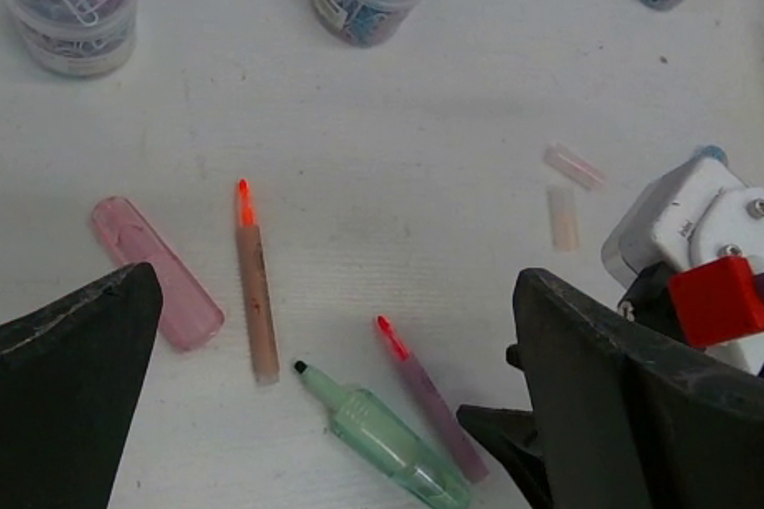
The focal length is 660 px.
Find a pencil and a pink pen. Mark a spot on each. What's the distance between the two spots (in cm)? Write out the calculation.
Pencil: pixel (248, 238), depth: about 33.8 cm
Pink pen: pixel (415, 380), depth: about 34.9 cm
Gap in the image plane: about 11.5 cm
Depth gap = 34.9 - 33.8 = 1.1 cm
Distance = sqrt(gap in the image plane^2 + depth gap^2) = sqrt(11.5^2 + 1.1^2) = 11.6 cm
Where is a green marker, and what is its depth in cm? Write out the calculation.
Position in the image: (360, 418)
Edge pixels: (294, 366), (468, 506)
Apparent size = sqrt((468 - 294)^2 + (506 - 366)^2) = 223 px
Real size: about 11.6 cm
Depth = focal length * real size / apparent size = 660 * 11.6 / 223 = 34.3 cm
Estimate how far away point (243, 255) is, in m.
0.336
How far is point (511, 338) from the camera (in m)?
0.378
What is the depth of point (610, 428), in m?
0.094
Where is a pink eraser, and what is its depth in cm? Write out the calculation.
Position in the image: (193, 318)
Edge pixels: (97, 204), (205, 339)
Apparent size = sqrt((205 - 97)^2 + (339 - 204)^2) = 173 px
Real size: about 8.4 cm
Depth = focal length * real size / apparent size = 660 * 8.4 / 173 = 32.0 cm
